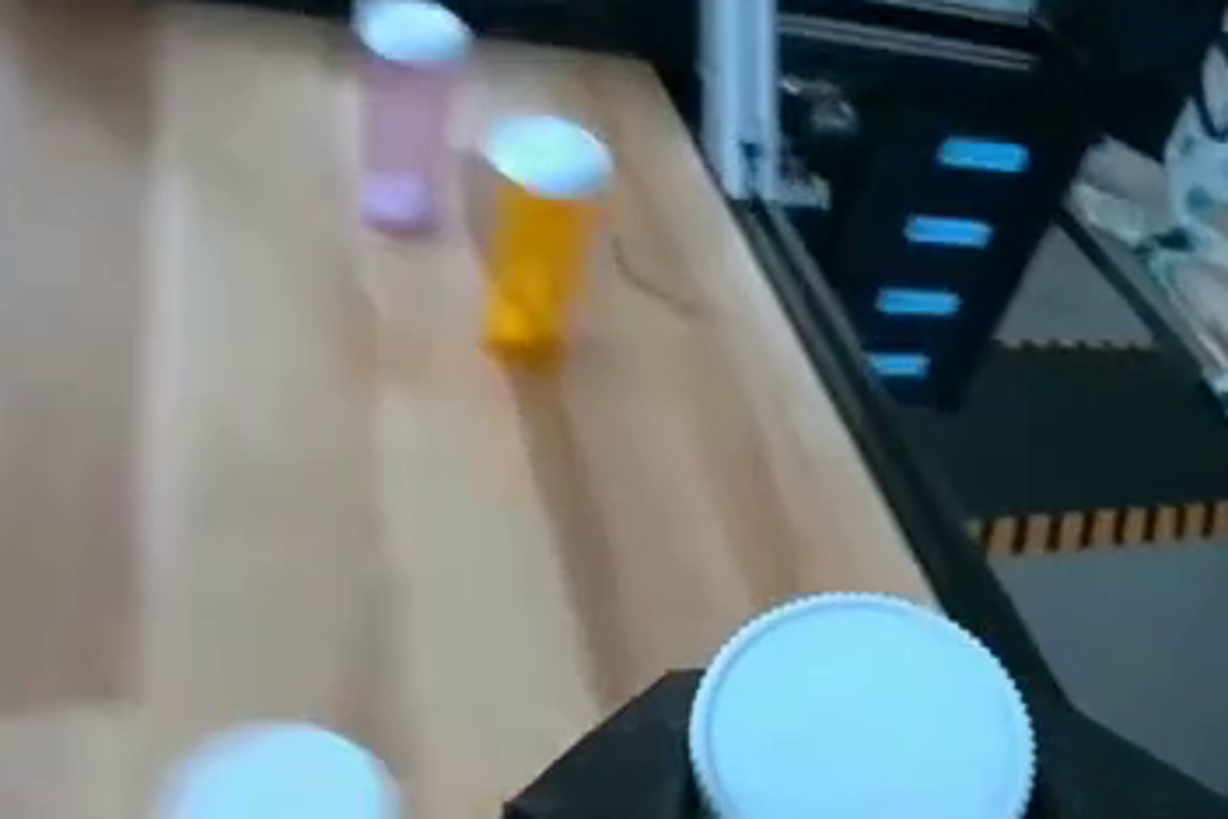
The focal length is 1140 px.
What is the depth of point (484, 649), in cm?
24.3
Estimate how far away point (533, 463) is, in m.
0.287
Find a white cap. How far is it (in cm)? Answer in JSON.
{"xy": [862, 743], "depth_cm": 8.7}
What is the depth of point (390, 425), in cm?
28.3
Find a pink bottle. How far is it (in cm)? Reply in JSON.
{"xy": [411, 33], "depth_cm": 30.7}
